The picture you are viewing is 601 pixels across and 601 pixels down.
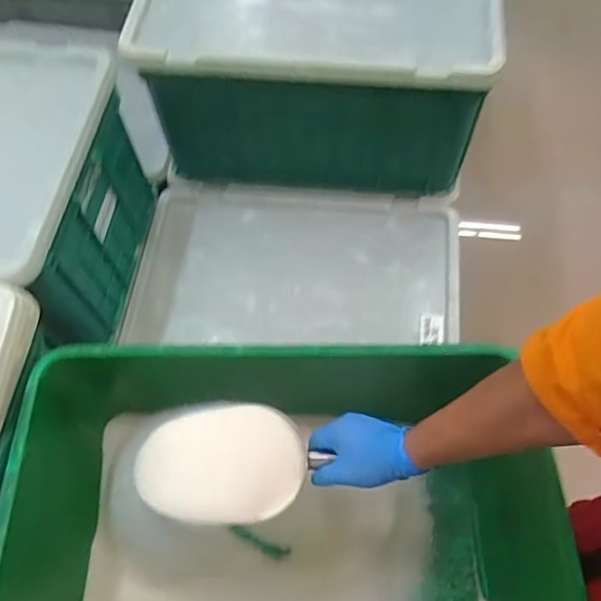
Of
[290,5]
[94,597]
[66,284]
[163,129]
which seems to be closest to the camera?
[94,597]

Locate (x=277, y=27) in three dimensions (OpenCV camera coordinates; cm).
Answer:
(-4.2, -49.9, 104.6)

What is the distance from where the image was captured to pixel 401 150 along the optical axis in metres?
1.08

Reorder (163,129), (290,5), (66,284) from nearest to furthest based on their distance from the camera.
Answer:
(66,284)
(290,5)
(163,129)

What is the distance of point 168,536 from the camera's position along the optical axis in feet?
2.54

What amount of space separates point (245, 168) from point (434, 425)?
2.489 feet

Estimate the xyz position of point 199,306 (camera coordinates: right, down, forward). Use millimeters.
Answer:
(-195, 13, 1061)

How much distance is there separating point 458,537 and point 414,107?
71.8 centimetres

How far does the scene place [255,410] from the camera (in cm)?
66.2

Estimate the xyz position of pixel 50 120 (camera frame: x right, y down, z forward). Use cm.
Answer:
(-42.2, -30.2, 94.9)

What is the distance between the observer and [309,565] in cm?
80.0

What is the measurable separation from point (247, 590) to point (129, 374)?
0.36 m

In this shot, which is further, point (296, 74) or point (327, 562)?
point (296, 74)

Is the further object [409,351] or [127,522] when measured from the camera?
[127,522]

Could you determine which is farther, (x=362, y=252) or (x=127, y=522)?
(x=362, y=252)

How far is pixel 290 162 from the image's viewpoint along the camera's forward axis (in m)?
1.13

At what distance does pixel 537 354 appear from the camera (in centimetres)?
45.2

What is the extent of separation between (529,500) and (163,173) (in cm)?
95.6

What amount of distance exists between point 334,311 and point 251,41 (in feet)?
1.77

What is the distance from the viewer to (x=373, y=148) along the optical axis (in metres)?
1.08

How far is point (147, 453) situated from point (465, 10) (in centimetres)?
97.8

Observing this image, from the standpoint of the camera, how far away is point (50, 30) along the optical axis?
56.22 inches

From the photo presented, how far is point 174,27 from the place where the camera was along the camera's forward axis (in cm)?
109.3
